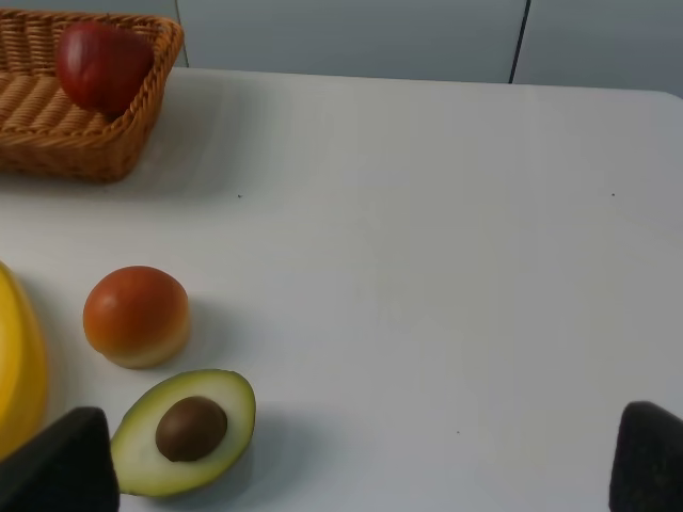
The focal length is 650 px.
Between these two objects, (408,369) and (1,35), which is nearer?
(408,369)

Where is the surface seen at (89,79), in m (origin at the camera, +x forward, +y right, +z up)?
(0.520, -0.202, 0.141)

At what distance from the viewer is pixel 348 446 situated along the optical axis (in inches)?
15.33

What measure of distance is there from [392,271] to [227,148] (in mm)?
190

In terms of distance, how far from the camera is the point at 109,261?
1.558ft

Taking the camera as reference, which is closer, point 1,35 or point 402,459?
point 402,459

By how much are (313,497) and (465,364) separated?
0.132 meters

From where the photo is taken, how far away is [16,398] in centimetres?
36.4

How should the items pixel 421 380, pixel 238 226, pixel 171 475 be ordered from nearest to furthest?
pixel 171 475 → pixel 421 380 → pixel 238 226

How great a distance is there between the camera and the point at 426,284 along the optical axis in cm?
47.2

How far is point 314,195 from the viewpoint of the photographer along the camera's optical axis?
52.8 centimetres

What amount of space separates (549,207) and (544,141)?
8.5cm

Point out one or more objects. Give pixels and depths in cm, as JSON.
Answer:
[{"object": "basket", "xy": [64, 149], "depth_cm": 48.2}]

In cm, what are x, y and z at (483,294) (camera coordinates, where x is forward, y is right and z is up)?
(46.8, 10.1, -2.7)

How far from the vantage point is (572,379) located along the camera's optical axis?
426mm

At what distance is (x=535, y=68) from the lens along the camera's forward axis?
2.390 ft

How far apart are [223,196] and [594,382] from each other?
1.005ft

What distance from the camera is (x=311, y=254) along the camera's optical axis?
487 millimetres
